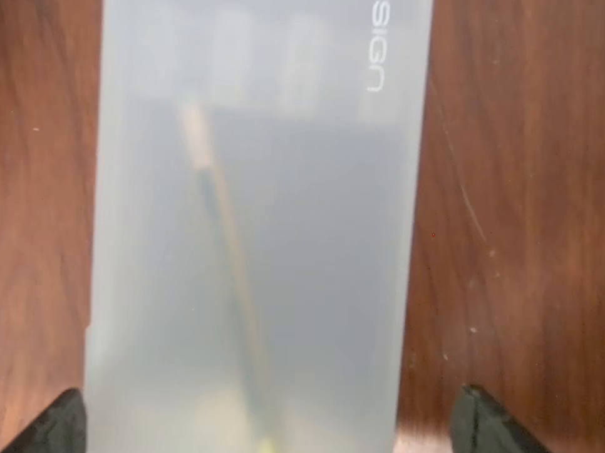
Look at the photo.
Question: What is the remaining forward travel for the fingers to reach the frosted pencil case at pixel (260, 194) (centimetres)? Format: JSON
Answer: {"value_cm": 3.3}

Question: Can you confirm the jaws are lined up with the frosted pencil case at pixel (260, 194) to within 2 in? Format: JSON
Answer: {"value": true}

